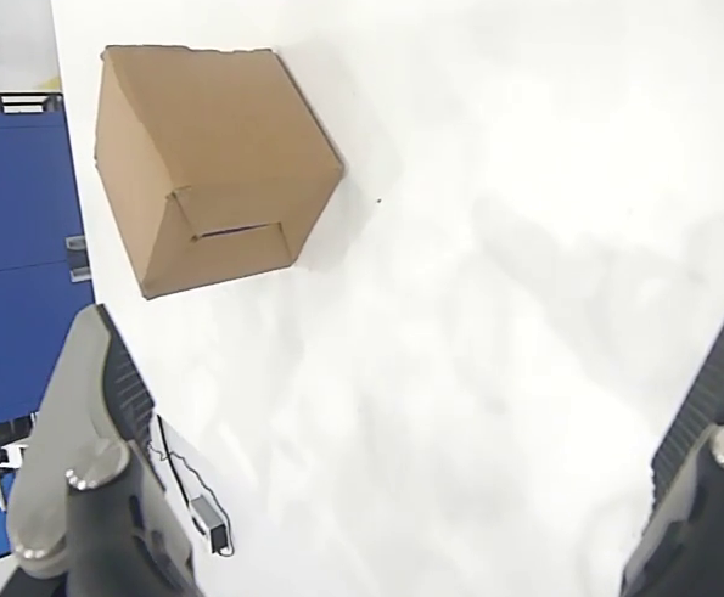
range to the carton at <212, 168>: 0.23 m
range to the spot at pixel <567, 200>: 0.18 m
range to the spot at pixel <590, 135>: 0.17 m
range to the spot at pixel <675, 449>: 0.09 m
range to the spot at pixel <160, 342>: 0.53 m
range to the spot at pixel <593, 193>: 0.17 m
